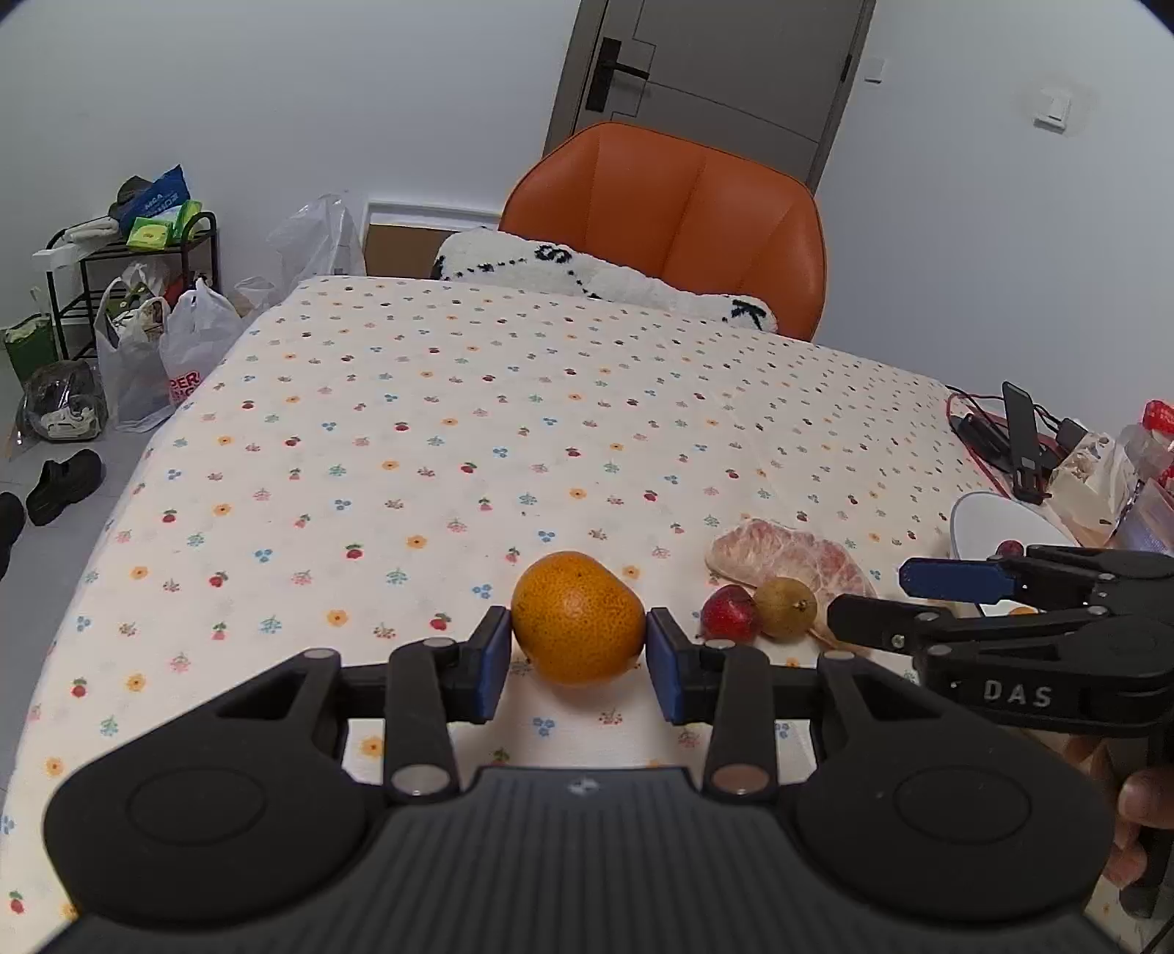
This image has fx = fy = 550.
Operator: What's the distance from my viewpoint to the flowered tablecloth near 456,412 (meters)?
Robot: Looks like 0.286m.
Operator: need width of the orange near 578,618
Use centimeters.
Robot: 3.4cm
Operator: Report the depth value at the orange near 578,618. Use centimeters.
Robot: Estimated at 14.0cm.
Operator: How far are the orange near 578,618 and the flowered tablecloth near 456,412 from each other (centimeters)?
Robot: 17.8cm or so.
